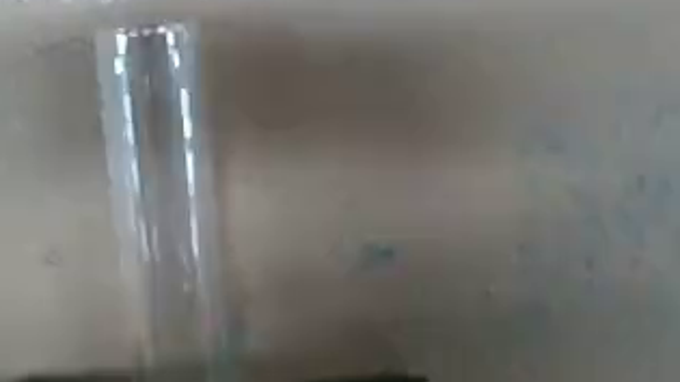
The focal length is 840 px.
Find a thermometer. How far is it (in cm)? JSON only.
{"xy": [169, 268], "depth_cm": 15.7}
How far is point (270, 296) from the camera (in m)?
0.159
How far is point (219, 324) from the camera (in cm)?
15.9
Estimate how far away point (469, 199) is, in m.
0.157
